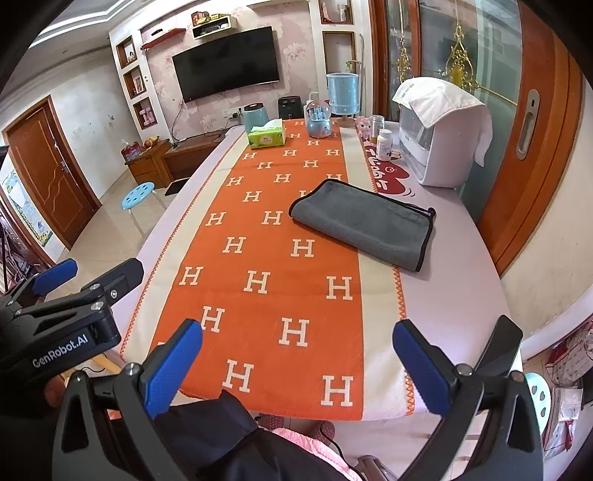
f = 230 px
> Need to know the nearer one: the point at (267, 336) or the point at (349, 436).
the point at (267, 336)
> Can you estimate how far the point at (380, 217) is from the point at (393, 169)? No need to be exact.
26 cm
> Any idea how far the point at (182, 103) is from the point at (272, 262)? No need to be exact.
262 cm
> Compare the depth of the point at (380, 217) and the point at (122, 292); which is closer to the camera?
the point at (122, 292)
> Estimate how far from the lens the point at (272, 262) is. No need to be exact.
43 cm
